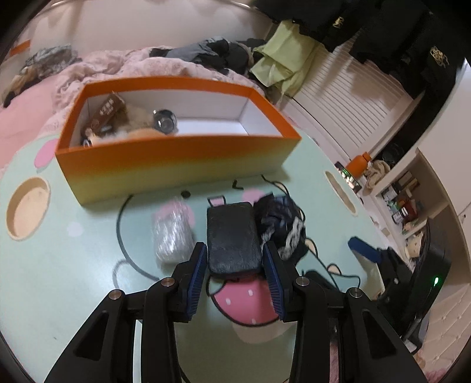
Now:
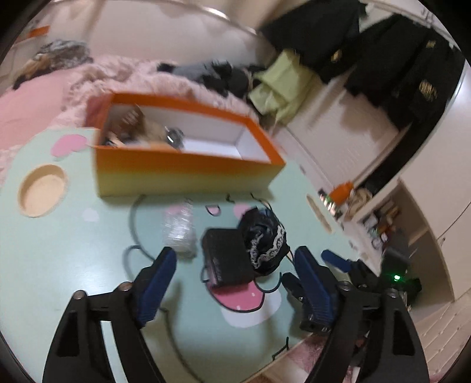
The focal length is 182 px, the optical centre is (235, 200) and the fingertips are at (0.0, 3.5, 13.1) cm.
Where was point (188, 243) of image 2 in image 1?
[186, 248]
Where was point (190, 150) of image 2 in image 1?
[185, 133]
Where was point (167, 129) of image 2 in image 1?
[156, 113]
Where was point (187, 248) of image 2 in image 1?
[184, 254]
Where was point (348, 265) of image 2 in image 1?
[378, 254]
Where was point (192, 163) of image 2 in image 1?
[188, 149]
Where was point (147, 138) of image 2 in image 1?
[130, 128]
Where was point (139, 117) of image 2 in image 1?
[117, 105]
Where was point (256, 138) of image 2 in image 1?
[263, 111]
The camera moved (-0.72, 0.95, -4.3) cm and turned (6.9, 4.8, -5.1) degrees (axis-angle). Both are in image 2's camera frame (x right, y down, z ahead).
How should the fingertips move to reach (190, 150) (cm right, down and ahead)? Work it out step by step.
Match in image 1: (185, 133)
Lens distortion: small
Without the rotation = (185, 133) rotated by (-6.9, -4.8, 5.1) degrees = (176, 151)
Disparity in x = 176 - 190 = -14 px
Pixels from centre = 176 - 235 = -59 px
Depth = (focal length * move right - pixels from centre * move ahead) / disparity = (182 * (-0.72) - (-59) * (-4.3)) / (-14) = (-131.04 - 253.7) / (-14) = -384.74 / (-14) = 27.5 cm
Right of the camera ≈ -7.1 cm
Down from the camera ≈ -7.9 cm
From the fingertips = (right, down, depth) - fingertips = (-7.1, -7.9, 27.5) - (0.0, 3.5, 13.1) = (-7.1, -11.4, 14.4) cm
Would closing now pinch that exact spot? no
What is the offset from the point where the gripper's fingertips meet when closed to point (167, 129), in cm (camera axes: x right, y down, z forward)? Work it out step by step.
Match in image 1: (156, 113)
Lens distortion: too large to triangulate
Estimated depth ≈ 24.4 cm
Right of the camera ≈ -10.1 cm
Down from the camera ≈ -10.6 cm
From the fingertips = (right, down, depth) - fingertips = (-10.1, -10.6, 24.4) - (0.0, 3.5, 13.1) = (-10.1, -14.1, 11.3) cm
Would closing now pinch that exact spot? no
